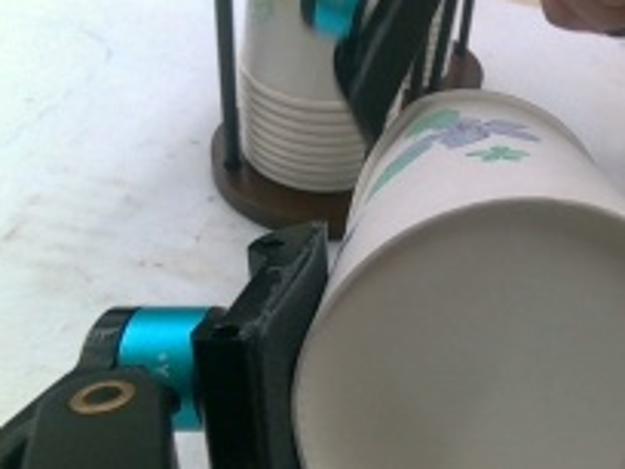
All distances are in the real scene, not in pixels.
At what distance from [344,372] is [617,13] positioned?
0.16 metres

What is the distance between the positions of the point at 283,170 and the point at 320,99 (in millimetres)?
40

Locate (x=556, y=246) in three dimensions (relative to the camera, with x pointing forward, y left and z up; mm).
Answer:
(73, -28, -1)

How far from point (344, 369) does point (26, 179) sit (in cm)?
27.9

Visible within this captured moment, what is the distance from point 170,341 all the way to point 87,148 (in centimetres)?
27.7

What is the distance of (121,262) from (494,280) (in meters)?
0.23

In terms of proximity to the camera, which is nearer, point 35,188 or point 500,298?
point 500,298

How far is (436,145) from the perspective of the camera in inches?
4.19

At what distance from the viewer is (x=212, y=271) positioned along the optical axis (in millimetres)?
286

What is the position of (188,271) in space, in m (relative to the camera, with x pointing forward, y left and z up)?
(0.286, 0.049, -0.015)

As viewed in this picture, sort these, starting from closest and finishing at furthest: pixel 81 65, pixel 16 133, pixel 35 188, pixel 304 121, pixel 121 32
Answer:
pixel 304 121, pixel 35 188, pixel 16 133, pixel 81 65, pixel 121 32

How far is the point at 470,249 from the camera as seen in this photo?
0.07 m

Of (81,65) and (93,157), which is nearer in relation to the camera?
(93,157)

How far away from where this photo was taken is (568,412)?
7.7 cm

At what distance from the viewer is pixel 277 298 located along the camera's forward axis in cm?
8.6

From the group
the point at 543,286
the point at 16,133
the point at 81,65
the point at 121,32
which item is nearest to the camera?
the point at 543,286

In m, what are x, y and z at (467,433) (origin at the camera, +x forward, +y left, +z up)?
(0.080, -0.019, -0.025)

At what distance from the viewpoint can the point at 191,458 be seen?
0.22m

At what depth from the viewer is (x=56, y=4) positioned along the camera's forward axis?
453 millimetres

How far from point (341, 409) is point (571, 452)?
0.03 m

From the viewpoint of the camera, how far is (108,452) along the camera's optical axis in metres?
0.07

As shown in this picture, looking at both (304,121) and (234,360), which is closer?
(234,360)

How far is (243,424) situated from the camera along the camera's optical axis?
0.08 meters
